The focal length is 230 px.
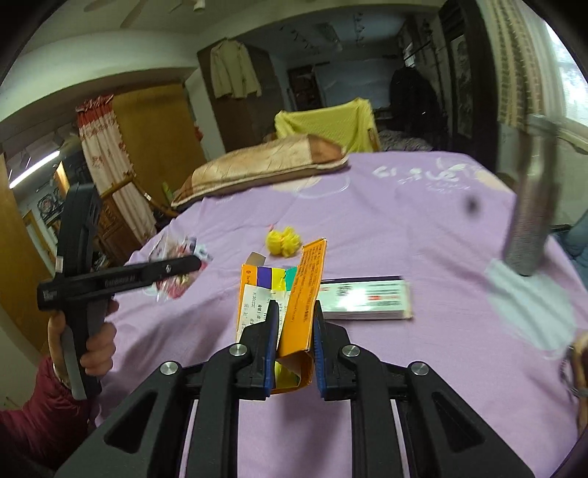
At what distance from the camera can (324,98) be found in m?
4.206

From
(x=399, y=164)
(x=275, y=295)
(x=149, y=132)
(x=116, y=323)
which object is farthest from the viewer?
(x=149, y=132)

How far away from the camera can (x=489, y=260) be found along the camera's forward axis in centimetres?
22.7

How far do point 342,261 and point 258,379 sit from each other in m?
0.258

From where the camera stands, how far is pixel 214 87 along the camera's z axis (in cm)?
182.6

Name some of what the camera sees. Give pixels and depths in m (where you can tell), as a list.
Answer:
- orange cardboard box (301, 305): 0.116 m
- plastic bag (178, 285)

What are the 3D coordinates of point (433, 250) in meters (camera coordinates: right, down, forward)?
(0.195, 0.000, 0.277)

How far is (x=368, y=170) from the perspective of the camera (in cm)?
59.9

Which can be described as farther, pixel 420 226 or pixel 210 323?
pixel 420 226

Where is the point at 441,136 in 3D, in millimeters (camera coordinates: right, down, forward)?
(1543, -1208, 1802)

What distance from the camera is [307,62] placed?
12.183ft

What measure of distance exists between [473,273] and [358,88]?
514.9 centimetres

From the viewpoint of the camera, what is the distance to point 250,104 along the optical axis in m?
2.096

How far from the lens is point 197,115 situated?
2147mm

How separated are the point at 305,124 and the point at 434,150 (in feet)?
5.400

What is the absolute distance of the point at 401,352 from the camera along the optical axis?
0.183 metres

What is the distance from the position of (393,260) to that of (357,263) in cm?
5.1

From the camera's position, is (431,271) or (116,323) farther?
(116,323)
